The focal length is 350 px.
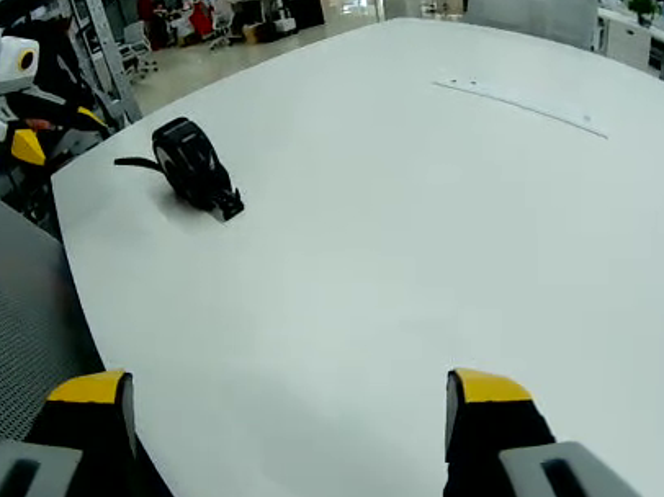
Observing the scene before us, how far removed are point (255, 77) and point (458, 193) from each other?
0.518 meters

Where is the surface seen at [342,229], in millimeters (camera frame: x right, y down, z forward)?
(9, -16, 290)

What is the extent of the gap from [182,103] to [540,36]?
1049mm

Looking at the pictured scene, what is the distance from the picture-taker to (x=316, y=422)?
0.181 metres

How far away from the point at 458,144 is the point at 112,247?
0.396 meters

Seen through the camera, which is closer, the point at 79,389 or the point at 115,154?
the point at 79,389

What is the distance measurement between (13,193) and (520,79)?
138.3 cm

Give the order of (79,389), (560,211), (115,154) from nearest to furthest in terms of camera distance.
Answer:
(79,389), (560,211), (115,154)

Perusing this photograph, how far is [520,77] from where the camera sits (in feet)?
1.651

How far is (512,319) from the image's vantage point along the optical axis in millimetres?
209

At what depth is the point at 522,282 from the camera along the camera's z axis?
22.8cm

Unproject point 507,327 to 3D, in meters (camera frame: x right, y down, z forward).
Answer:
(0.118, 0.055, 0.206)

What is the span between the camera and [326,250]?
10.85 inches

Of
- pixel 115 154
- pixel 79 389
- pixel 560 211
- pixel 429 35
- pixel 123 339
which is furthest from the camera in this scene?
pixel 429 35

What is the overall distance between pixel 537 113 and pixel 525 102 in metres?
0.038

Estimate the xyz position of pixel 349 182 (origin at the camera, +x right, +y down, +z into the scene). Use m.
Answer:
(0.017, -0.065, 0.336)

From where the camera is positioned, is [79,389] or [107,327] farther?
[107,327]

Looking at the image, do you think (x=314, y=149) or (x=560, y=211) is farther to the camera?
(x=314, y=149)

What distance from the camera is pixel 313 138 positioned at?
0.408 m

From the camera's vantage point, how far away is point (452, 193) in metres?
0.306

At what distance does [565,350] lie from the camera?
7.27 inches

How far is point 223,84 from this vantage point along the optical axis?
2.087 ft

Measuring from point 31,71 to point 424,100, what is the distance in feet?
1.717
